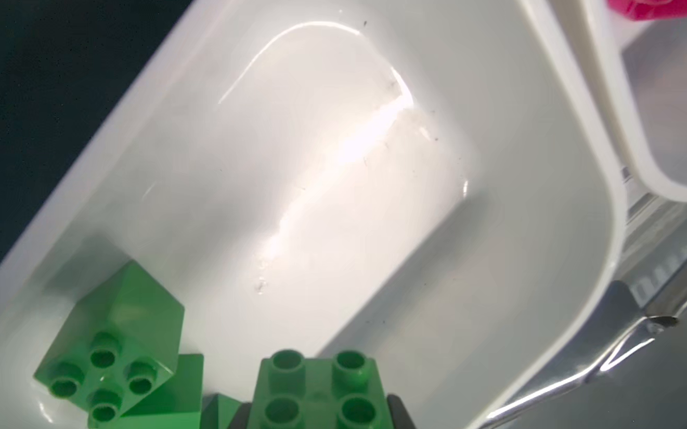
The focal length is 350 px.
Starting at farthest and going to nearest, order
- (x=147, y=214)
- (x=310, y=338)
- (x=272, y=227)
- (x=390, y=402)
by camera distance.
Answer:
(x=310, y=338), (x=272, y=227), (x=147, y=214), (x=390, y=402)

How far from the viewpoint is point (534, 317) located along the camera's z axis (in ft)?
0.540

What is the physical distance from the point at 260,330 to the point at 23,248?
12.0 cm

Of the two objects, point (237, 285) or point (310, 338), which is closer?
point (237, 285)

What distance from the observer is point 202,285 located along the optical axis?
15.6 centimetres

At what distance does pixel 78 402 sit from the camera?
0.115 m

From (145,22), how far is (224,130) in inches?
1.66

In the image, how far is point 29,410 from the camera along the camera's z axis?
14.8cm

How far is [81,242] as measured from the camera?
13.1cm

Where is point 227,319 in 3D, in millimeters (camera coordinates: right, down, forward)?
(-57, 47, 168)

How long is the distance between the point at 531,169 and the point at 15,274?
0.163 metres

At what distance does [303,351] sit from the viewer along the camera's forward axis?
19.5cm

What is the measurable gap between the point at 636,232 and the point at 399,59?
19.4 cm

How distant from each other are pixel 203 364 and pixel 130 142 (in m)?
0.128

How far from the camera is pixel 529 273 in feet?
0.556

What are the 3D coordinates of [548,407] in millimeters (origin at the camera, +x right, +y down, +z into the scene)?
(161, 142, 295)

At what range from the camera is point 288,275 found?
0.171 metres

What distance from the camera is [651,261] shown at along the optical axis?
0.780 feet

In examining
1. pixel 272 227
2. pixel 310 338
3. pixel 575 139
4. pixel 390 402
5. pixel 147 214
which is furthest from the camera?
pixel 310 338

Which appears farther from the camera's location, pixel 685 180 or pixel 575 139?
pixel 685 180

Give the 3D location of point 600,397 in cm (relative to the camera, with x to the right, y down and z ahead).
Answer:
(21.2, 14.1, 31.3)

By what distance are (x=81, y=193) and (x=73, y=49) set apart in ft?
0.233
